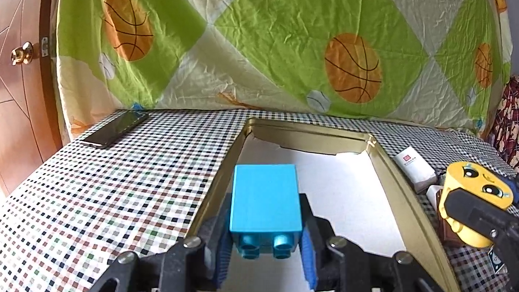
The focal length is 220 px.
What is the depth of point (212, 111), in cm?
49.9
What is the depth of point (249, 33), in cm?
40.9
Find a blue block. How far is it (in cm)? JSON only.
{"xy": [265, 199], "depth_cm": 9.8}
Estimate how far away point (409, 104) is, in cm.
49.4
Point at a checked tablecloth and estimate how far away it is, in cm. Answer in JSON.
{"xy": [89, 205], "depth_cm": 19.4}
